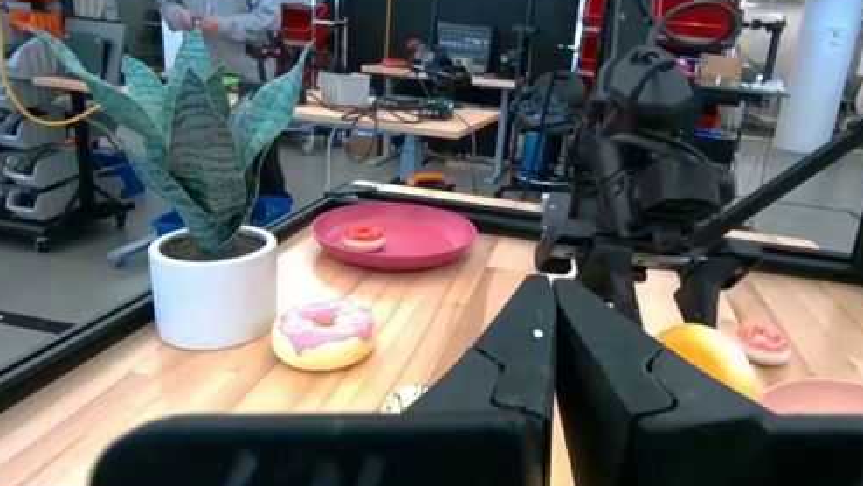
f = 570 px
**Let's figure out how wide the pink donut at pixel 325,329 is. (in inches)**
About 3.0 in

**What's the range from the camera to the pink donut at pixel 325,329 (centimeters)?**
About 44.4 cm

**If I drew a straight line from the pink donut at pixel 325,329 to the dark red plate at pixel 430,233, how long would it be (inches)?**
About 11.8 in

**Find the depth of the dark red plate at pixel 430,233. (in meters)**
About 0.732 m

